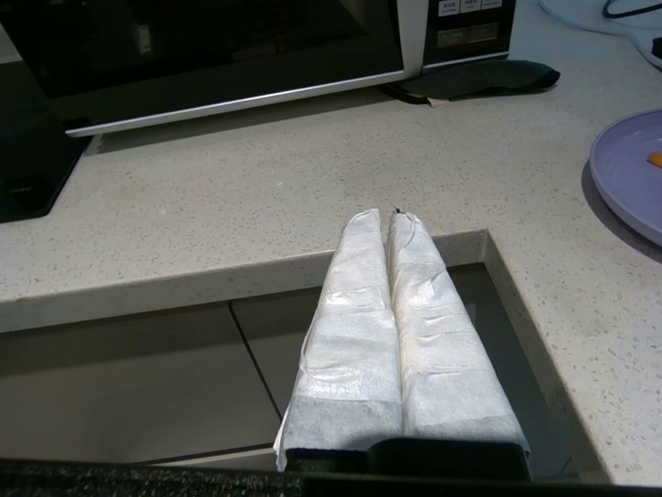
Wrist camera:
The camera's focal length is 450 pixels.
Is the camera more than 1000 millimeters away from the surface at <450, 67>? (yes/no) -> no
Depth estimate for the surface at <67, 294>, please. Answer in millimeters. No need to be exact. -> The surface at <67, 294> sits about 341 millimeters away.
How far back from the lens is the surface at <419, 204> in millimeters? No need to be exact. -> I'd estimate 349 millimeters.
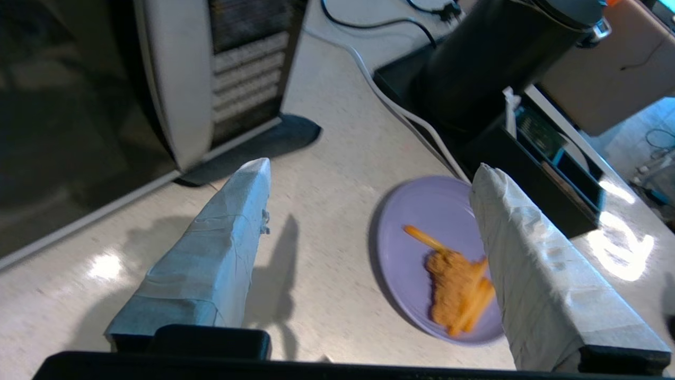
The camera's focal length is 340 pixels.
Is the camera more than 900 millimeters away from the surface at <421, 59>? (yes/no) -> no
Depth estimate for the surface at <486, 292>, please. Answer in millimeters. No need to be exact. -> The surface at <486, 292> sits about 388 millimeters away.
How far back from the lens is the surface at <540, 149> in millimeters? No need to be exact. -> I'd estimate 428 millimeters.
